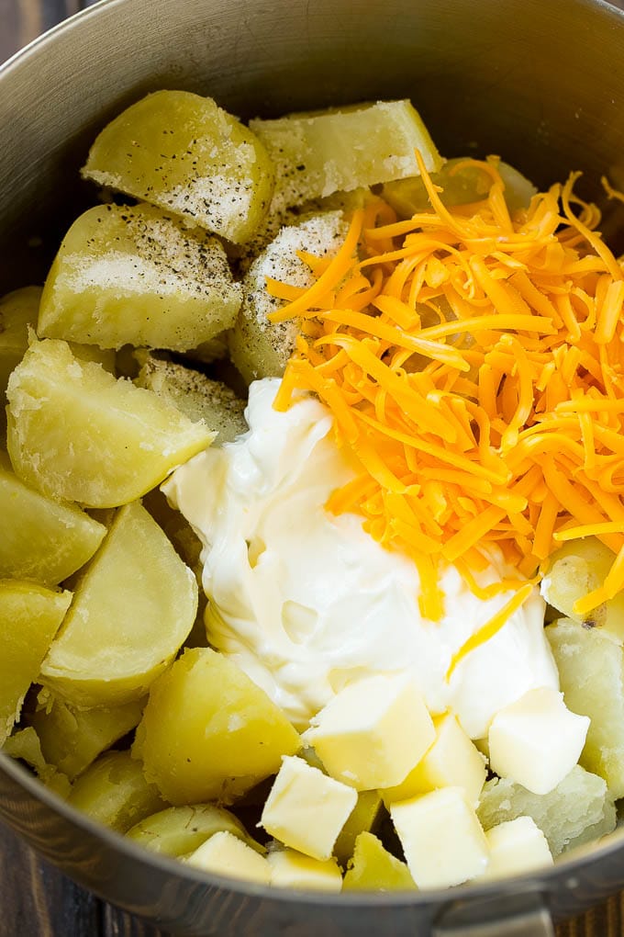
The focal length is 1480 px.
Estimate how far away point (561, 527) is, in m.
0.367
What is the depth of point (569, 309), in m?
0.377
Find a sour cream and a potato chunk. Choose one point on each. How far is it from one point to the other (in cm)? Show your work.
Sour cream: pixel (337, 581), depth ≈ 36.2 cm
Potato chunk: pixel (92, 429), depth ≈ 34.6 cm
Offset in the image plane ≈ 6.8 cm
Depth offset = 36.2 - 34.6 = 1.6 cm
Straight-line distance = sqrt(offset in the image plane^2 + depth offset^2) = sqrt(6.8^2 + 1.6^2) = 7.0 cm
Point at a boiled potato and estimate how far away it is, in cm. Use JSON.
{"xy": [137, 283], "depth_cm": 36.2}
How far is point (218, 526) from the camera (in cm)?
36.5
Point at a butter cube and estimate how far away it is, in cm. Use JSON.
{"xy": [373, 732], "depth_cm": 32.8}
